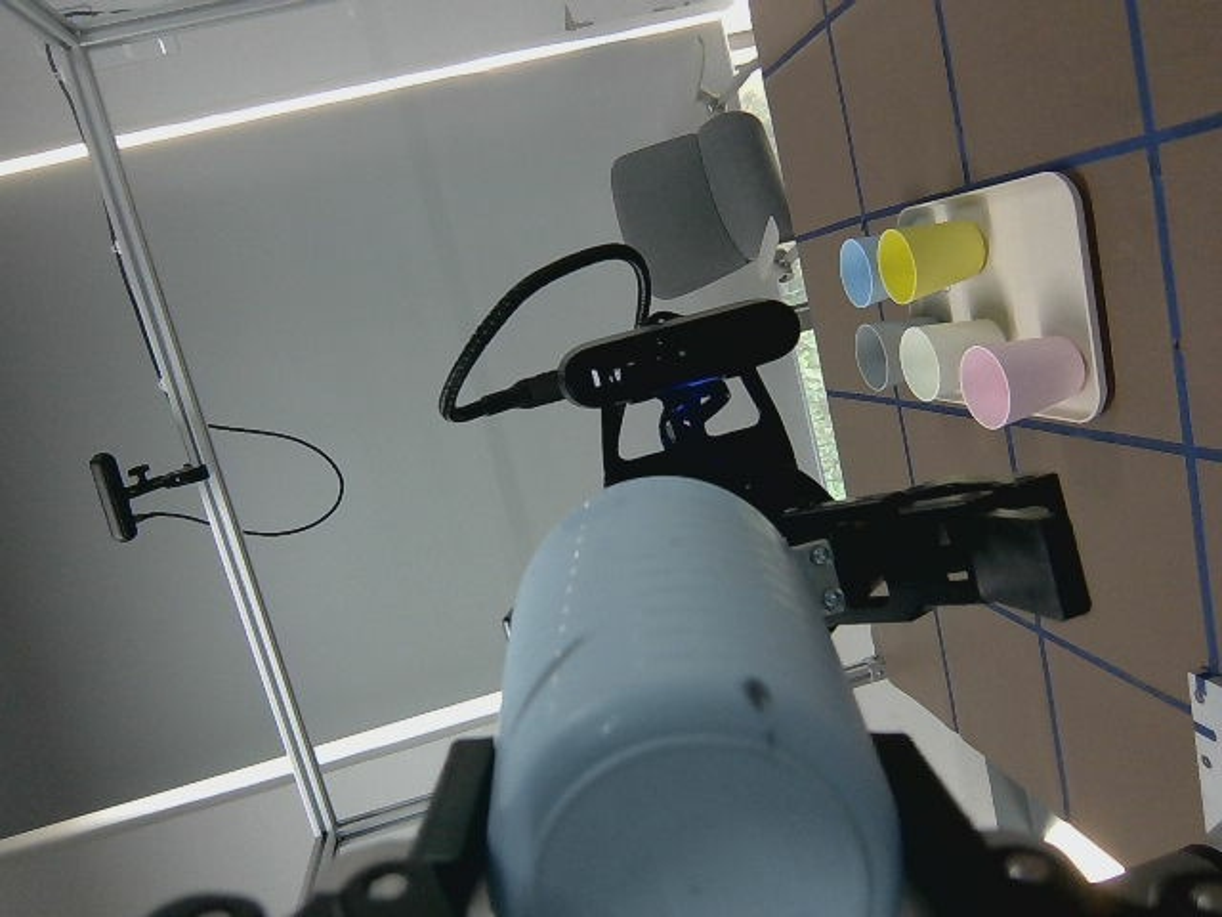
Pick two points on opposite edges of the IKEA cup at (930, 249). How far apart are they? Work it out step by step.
Physical size ≈ 6.4 cm
Edge pixels: (926, 226), (939, 290)
Size in the image = √((939 - 926)² + (290 - 226)²) = 65 px
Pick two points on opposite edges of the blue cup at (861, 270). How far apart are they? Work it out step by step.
Physical size ≈ 7.5 cm
Edge pixels: (857, 237), (866, 305)
Size in the image = √((866 - 857)² + (305 - 237)²) = 69 px
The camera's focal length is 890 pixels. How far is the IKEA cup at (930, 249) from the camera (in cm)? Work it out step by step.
Depth = focal length · physical size / size in the image = 890 · 6.4 / 65 = 87.6 cm
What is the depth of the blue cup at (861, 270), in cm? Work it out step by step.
Depth = focal length · physical size / size in the image = 890 · 7.5 / 69 = 96.7 cm
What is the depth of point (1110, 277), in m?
0.725
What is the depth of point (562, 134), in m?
2.387
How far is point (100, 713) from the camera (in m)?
2.530
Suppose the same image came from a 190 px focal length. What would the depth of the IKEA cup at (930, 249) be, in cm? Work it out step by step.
Depth = focal length · physical size / size in the image = 190 · 6.4 / 65 = 18.7 cm
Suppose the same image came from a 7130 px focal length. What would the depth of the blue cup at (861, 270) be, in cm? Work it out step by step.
Depth = focal length · physical size / size in the image = 7130 · 7.5 / 69 = 775.0 cm
